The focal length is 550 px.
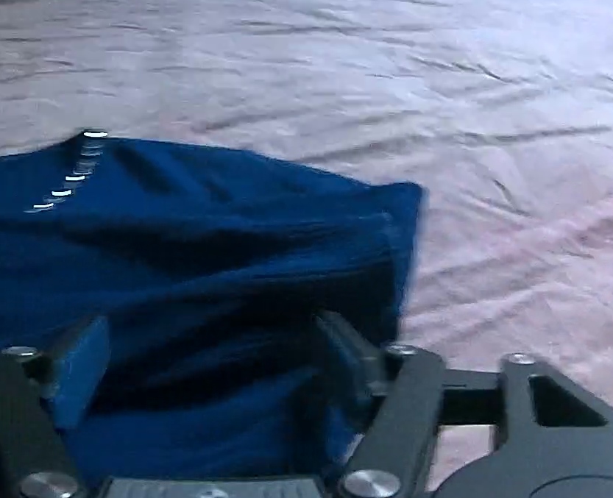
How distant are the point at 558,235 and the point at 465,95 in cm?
14.3

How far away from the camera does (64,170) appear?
282mm

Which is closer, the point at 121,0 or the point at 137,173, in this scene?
the point at 137,173

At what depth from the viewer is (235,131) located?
0.318m

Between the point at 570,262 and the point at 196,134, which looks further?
the point at 196,134

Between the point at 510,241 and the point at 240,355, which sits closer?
the point at 240,355

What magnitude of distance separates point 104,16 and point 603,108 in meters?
0.470

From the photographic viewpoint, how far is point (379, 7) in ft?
1.599

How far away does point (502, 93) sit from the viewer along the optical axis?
0.345 metres

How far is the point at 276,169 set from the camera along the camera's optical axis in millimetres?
271

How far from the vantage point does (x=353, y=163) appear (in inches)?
11.30

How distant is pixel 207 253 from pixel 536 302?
13.2cm

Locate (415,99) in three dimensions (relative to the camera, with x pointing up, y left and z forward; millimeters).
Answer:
(94, -72, 339)

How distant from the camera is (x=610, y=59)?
0.392 metres

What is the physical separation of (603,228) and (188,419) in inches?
8.17

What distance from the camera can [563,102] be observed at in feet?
1.097

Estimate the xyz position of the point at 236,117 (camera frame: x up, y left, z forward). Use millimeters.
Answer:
(81, 42, 331)
